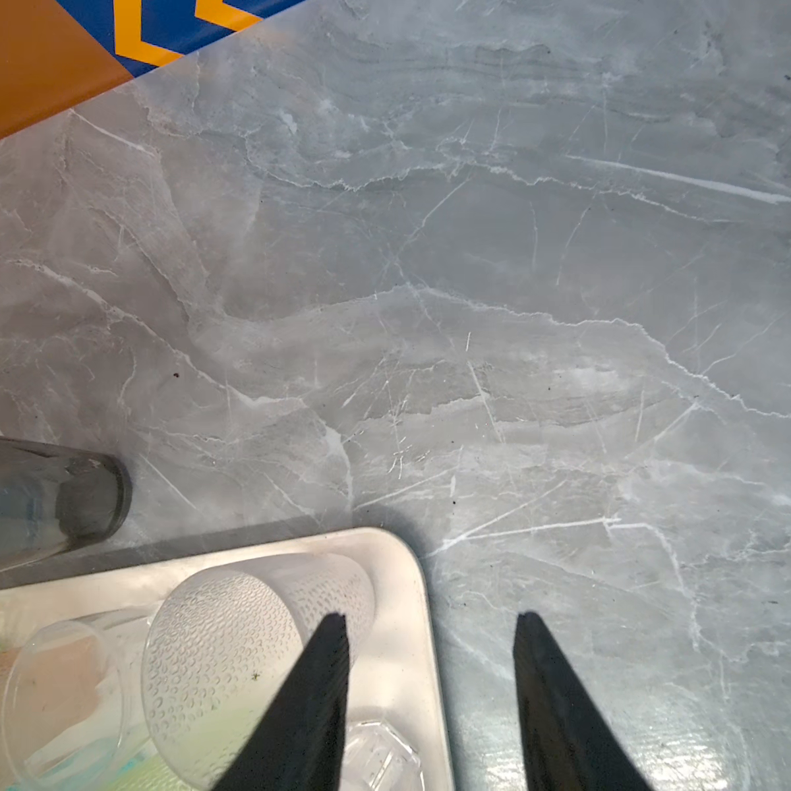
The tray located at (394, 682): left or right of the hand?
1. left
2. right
1.
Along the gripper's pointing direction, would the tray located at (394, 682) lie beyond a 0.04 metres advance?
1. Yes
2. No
1.
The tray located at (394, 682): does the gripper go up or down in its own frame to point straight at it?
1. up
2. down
2.
